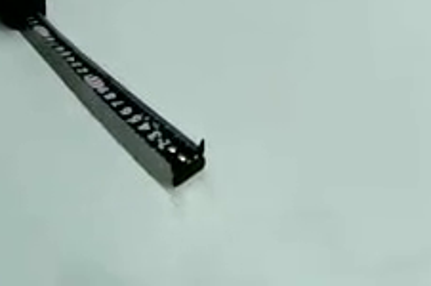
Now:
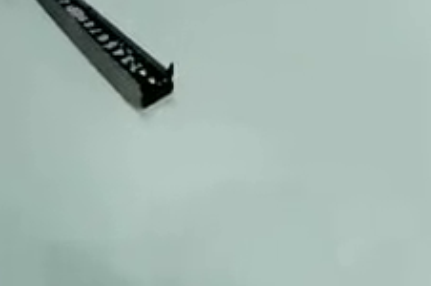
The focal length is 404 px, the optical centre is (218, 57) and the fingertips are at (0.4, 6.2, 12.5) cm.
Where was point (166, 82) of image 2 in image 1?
[197, 159]
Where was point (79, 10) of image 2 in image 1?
[98, 79]
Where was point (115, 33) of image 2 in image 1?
[139, 106]
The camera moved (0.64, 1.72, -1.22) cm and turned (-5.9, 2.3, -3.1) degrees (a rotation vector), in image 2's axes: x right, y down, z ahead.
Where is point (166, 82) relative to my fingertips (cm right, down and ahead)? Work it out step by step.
Same point in image 1: (197, 159)
Lens distortion: small
Without the rotation = (197, 159) rotated by (5.9, -2.3, 3.1) degrees = (177, 114)
Shift in y = 114 - 82 = 32 px
Pixels from centre = 114 - 57 = 57 px
Depth = (focal length * move down - pixels from centre * move ahead) / shift = (404 * 1.72 - 57 * (-1.22)) / 32 = (694.88 - (-69.54)) / 32 = 764.42 / 32 = 23.9 cm
Right of the camera = (x - centre x) * depth / focal length = (166 - 218) * 23.9 / 404 = -3.1 cm
Down from the camera = (y - centre y) * depth / focal length = (82 - 57) * 23.9 / 404 = 1.5 cm
From the fingertips = (right, down, depth) - fingertips = (-3.1, 1.5, 23.9) - (0.4, 6.2, 12.5) = (-3.5, -4.7, 11.4) cm
Between the fingers? no
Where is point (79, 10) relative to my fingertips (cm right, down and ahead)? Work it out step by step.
Same point in image 1: (98, 79)
Lens distortion: too large to triangulate
Depth ≈ 29.0 cm
Right of the camera ≈ -10.5 cm
Down from the camera ≈ -3.6 cm
From the fingertips = (right, down, depth) - fingertips = (-10.5, -3.6, 29.0) - (0.4, 6.2, 12.5) = (-10.9, -9.8, 16.5) cm
Between the fingers? no
